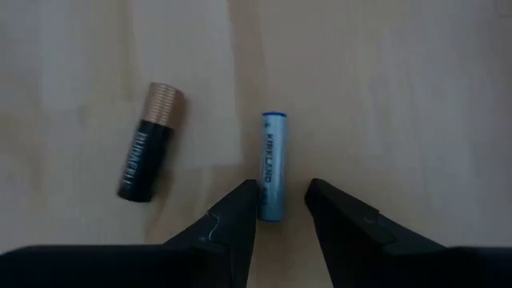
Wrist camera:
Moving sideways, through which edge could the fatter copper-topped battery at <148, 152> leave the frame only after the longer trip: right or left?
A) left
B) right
B
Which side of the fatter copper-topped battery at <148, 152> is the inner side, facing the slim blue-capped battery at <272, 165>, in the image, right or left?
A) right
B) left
A
